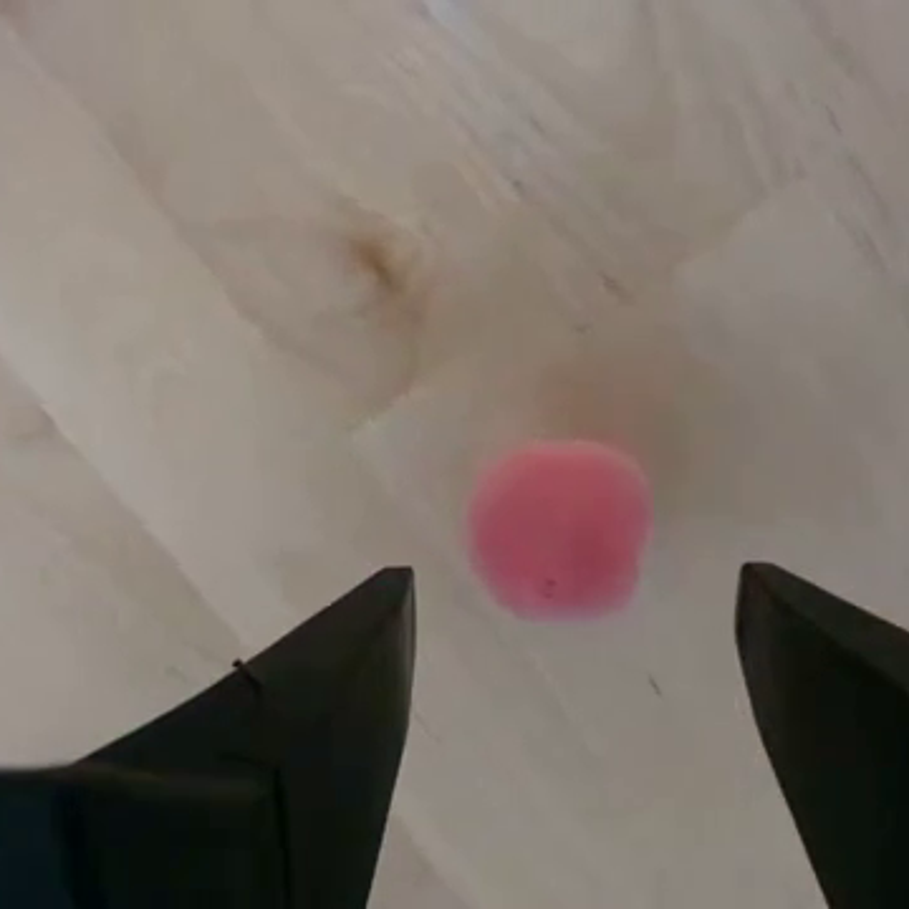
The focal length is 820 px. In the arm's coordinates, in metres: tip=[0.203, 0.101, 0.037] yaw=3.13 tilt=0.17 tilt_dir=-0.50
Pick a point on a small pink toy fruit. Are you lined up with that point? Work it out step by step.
Small pink toy fruit: at (561, 496)
Spot straight below the gripper: (587, 510)
Offset right in the image ≈ -0.005 m
Offset up in the image ≈ 0.001 m
Image right, in the arm's axes = (cos(yaw), sin(yaw)) = (cos(3.13), sin(3.13)) = (-1.000, 0.012)
Image up, in the arm's axes = (-sin(yaw), cos(yaw)) = (-0.012, -1.000)
Move = offset right * image right + offset up * image up = -0.005 * (-1.000, 0.012) + 0.001 * (-0.012, -1.000) = (0.005, -0.001) m
New position = tip + move = (0.203, 0.101) + (0.005, -0.001) = (0.208, 0.100) m
Distance to move = sqrt(0.005^2 + (-0.001)^2) = 0.005 m
Lined up (within 0.02 m)? 0.005 < 0.02, so yes
